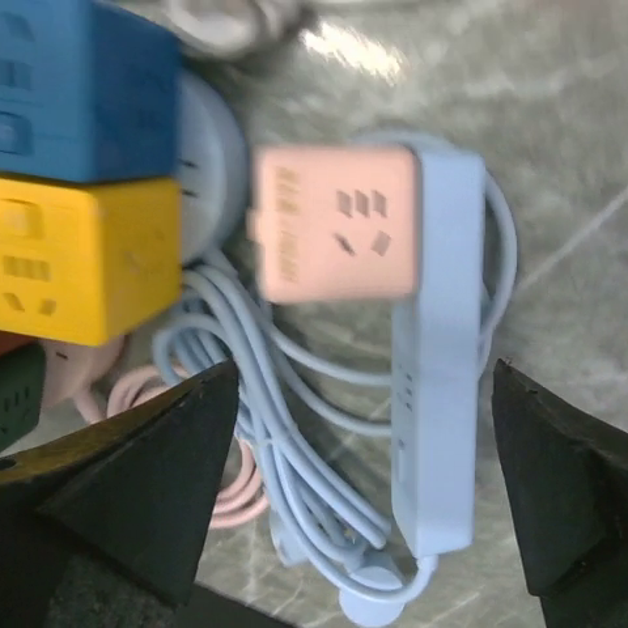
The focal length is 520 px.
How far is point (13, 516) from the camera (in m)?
0.061
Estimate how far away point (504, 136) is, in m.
0.231
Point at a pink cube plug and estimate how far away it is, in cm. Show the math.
Position in the image: (338, 223)
Edge pixels: (253, 224), (416, 224)
Apparent span = 416 - 253 = 163 px
Real span: about 5.9 cm
Depth = focal length * real span / apparent span = 520 * 5.9 / 163 = 18.8 cm
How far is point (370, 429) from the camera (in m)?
0.285
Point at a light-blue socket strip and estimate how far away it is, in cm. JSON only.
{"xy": [438, 366], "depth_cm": 20.5}
